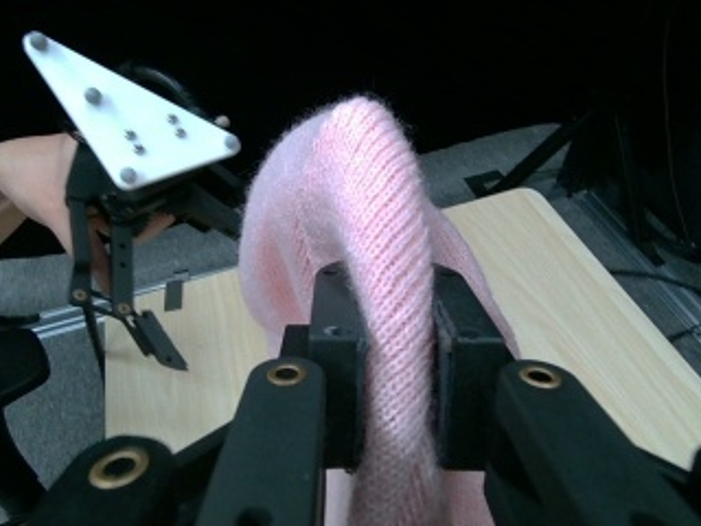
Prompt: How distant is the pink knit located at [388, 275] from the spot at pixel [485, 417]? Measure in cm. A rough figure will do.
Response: Roughly 3 centimeters in a straight line.

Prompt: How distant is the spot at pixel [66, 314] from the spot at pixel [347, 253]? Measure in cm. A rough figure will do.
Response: Roughly 152 centimeters in a straight line.

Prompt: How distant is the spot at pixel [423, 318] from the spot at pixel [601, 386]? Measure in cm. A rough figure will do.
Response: Roughly 49 centimeters in a straight line.

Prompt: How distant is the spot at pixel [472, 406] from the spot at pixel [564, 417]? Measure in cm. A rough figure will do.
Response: Roughly 2 centimeters in a straight line.

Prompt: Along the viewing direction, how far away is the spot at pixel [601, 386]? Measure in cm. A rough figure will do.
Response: 50 centimeters from the camera.

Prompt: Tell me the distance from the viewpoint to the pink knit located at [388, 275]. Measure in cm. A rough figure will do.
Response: 8 centimeters from the camera.

